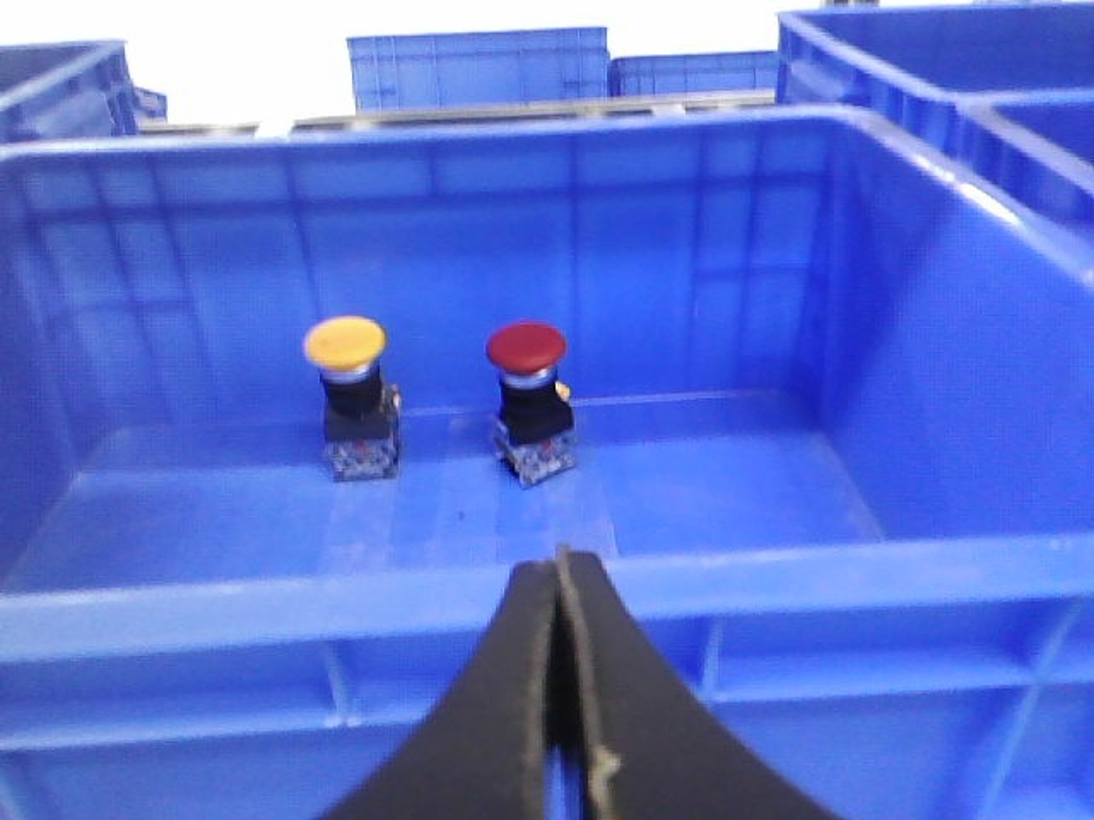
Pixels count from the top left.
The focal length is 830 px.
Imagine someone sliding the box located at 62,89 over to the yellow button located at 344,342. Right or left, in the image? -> right
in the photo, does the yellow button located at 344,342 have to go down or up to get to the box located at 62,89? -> up
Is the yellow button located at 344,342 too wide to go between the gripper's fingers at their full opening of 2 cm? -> yep
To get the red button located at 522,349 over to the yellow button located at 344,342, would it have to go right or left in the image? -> left
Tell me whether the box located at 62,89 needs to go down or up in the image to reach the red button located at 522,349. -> down
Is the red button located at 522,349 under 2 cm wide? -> nope
